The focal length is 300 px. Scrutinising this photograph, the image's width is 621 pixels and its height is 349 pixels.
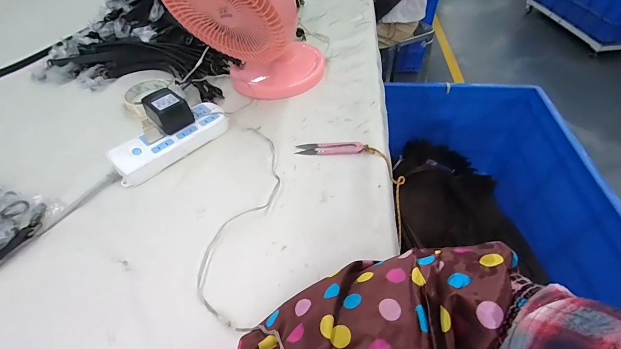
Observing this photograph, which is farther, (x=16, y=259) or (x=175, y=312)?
(x=16, y=259)

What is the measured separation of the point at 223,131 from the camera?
0.512 metres

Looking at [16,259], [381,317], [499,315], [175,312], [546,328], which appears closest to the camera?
[546,328]

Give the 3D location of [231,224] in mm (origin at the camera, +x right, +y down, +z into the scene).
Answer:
(-101, 64, 386)

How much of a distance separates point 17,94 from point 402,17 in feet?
4.167

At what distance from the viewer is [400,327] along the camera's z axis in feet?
0.758

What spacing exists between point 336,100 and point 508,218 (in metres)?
0.984

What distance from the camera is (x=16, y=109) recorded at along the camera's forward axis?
59.2 centimetres

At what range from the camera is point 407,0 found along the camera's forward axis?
1226 mm

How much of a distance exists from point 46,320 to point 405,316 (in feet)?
1.210

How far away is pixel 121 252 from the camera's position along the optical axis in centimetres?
36.9

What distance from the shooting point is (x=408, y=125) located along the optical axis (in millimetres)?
1238

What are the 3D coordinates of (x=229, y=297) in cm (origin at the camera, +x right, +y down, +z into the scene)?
(-8.8, 13.2, 32.6)

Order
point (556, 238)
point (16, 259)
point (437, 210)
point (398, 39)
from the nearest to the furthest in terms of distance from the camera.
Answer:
point (16, 259) → point (556, 238) → point (437, 210) → point (398, 39)

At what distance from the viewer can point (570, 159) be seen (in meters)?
0.877

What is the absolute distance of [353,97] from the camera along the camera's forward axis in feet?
1.798

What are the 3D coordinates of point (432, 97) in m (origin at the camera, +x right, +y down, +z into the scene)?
(0.465, -0.292, 1.148)

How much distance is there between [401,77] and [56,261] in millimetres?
1988

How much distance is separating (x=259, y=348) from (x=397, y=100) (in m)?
1.116

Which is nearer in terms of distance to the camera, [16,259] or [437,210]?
[16,259]

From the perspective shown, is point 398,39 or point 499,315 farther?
point 398,39

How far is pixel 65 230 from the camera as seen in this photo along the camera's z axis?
0.394 meters

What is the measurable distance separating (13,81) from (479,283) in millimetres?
913
